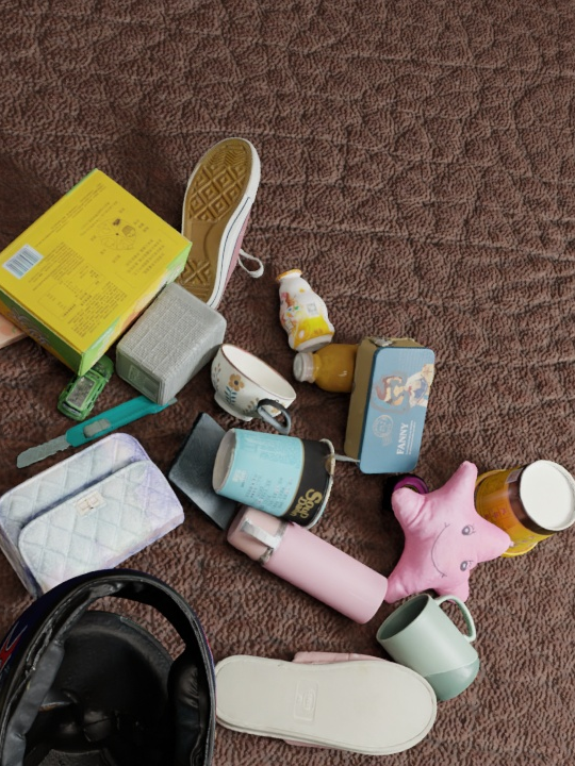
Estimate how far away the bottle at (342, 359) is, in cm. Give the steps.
Opposite edges: (294, 357), (421, 345)
True size across the view: about 17.0 cm
Size in pixels = sqrt((421 - 294)^2 + (357 - 345)^2) = 128 px
Focal length: about 980 px
Distance = focal length * true size / size in pixels = 980 * 17.0 / 128 = 130.2 cm
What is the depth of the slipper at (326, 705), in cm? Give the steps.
Opposite edges: (216, 704), (437, 706)
True size across the view: about 25.8 cm
Size in pixels = sqrt((437 - 216)^2 + (706 - 704)^2) = 221 px
Distance = focal length * true size / size in pixels = 980 * 25.8 / 221 = 114.4 cm
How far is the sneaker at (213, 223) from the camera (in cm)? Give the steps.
Opposite edges: (242, 138), (202, 301)
True size across the view: about 22.2 cm
Size in pixels = sqrt((242 - 202)^2 + (301 - 138)^2) = 168 px
Distance = focal length * true size / size in pixels = 980 * 22.2 / 168 = 129.5 cm
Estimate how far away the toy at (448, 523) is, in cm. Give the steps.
Opposite edges: (463, 461), (462, 601)
True size across the view: about 17.7 cm
Size in pixels = sqrt((463 - 462)^2 + (601 - 461)^2) = 140 px
Distance = focal length * true size / size in pixels = 980 * 17.7 / 140 = 123.9 cm
